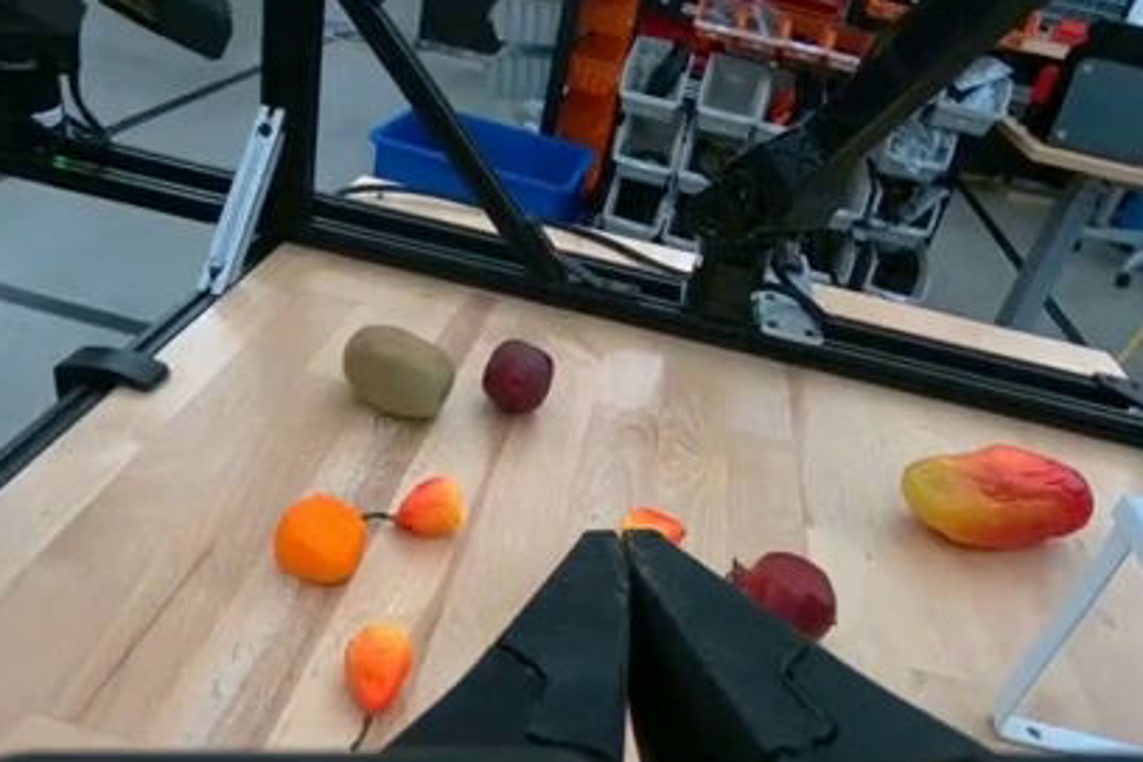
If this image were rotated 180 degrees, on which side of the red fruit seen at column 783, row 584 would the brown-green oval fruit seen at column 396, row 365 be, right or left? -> Right.
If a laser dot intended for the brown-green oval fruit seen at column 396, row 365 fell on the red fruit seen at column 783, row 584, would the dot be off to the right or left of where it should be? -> Right.
